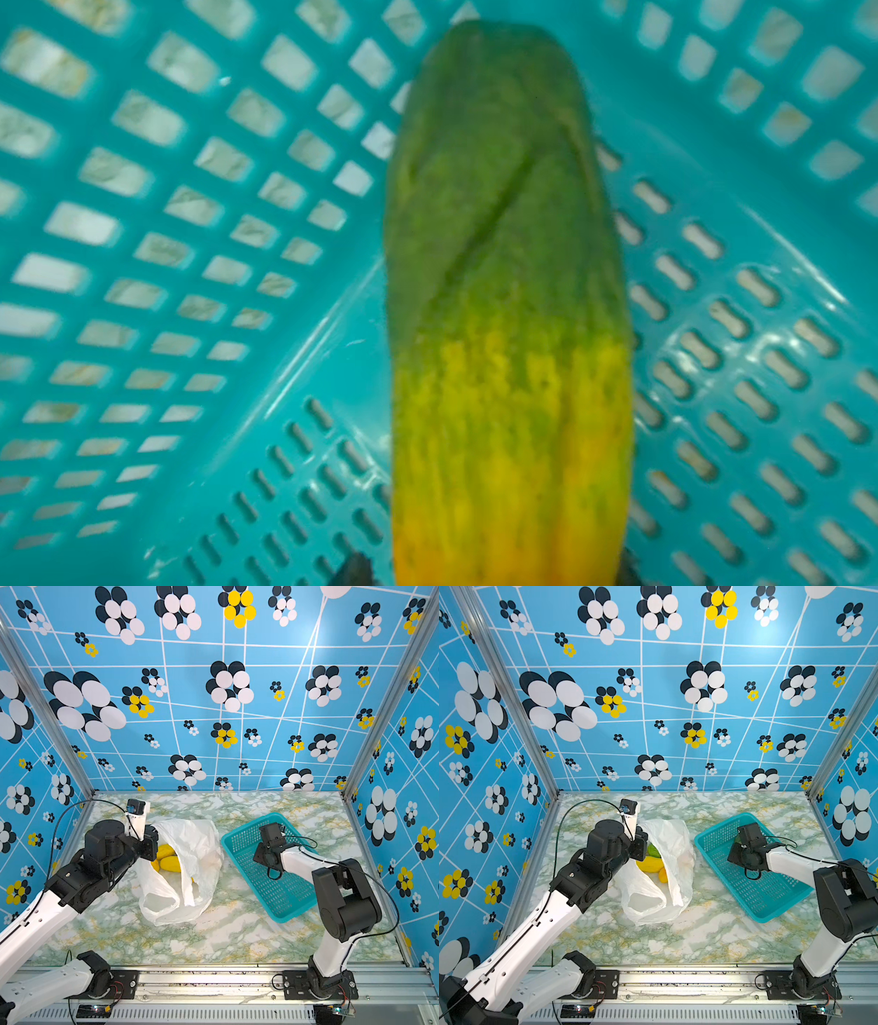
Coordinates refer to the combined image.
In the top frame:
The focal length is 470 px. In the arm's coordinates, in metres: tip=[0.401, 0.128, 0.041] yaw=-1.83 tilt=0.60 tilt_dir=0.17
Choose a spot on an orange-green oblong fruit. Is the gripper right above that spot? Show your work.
Orange-green oblong fruit: at (505, 337)
Spot straight below the gripper: (476, 575)
Error right in the picture ≈ 0.012 m
Error up in the picture ≈ 0.045 m
Picture right, in the arm's axes = (cos(yaw), sin(yaw)) = (cos(-1.83), sin(-1.83)) = (-0.256, -0.967)
Picture up, in the arm's axes = (-sin(yaw), cos(yaw)) = (0.967, -0.256)
Move = error right × picture right + error up × picture up = 0.012 × (-0.256, -0.967) + 0.045 × (0.967, -0.256) = (0.040, -0.023) m
Target = tip + move = (0.401, 0.128) + (0.040, -0.023) = (0.441, 0.105) m
Distance to move = √(0.040² + (-0.023)²) = 0.046 m
Lined up (within 0.02 m)? 0.046 ≥ 0.02, so no
